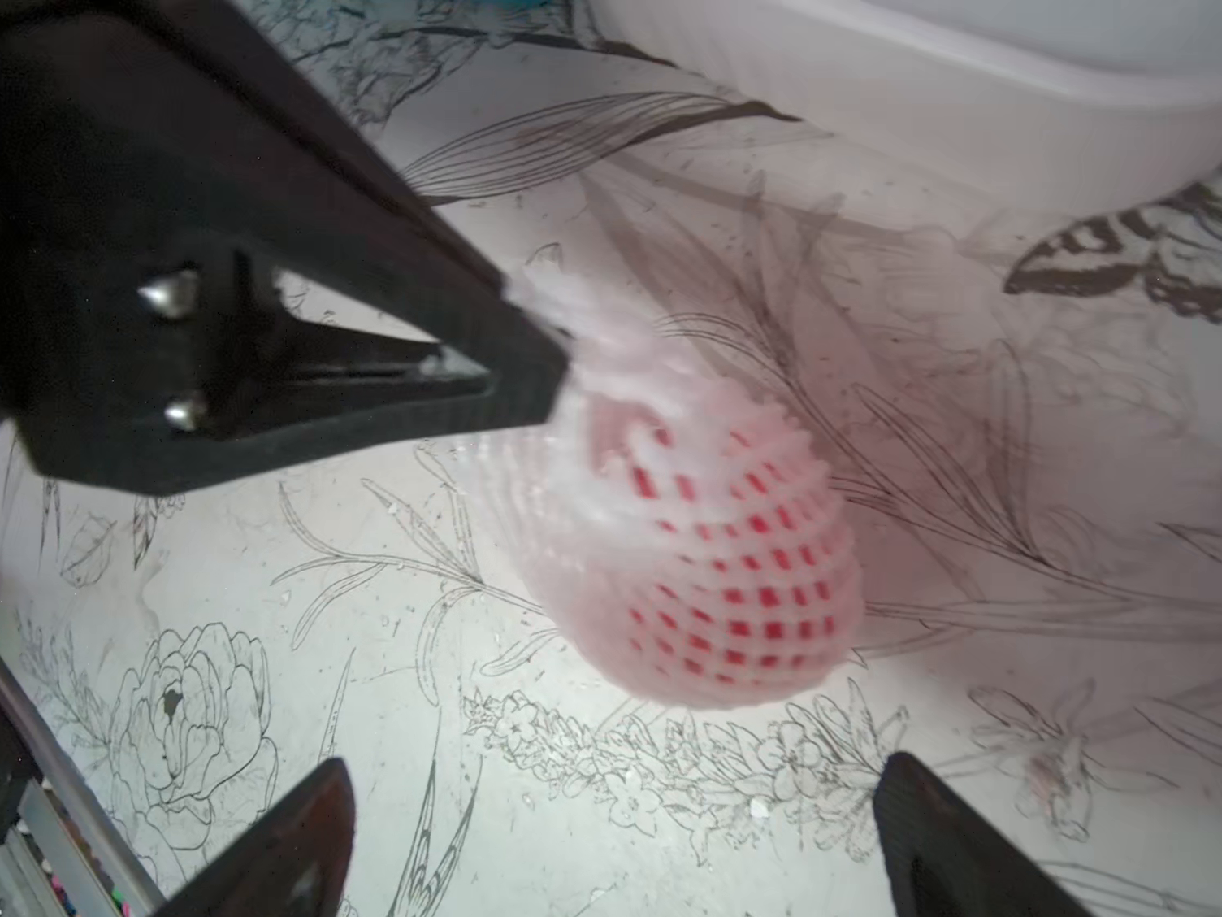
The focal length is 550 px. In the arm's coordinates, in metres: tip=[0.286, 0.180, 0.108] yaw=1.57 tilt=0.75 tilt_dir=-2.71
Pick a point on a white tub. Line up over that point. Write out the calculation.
White tub: pixel (1073, 106)
Going straight down, the gripper lands at: (723, 700)
Gap right in the image ~ 0.091 m
Gap up in the image ~ 0.126 m
Image right, in the arm's axes = (cos(yaw), sin(yaw)) = (cos(1.57), sin(1.57)) = (0.001, 1.000)
Image up, in the arm's axes = (-sin(yaw), cos(yaw)) = (-1.000, 0.001)
Move = gap right * image right + gap up * image up = 0.091 * (0.001, 1.000) + 0.126 * (-1.000, 0.001) = (-0.126, 0.091) m
Goal = tip + move = (0.286, 0.180) + (-0.126, 0.091) = (0.160, 0.271) m
Length of the move = sqrt((-0.126)**2 + 0.091**2) = 0.155 m
Lined up already (within 0.02 m)? 0.155 >= 0.02, so no
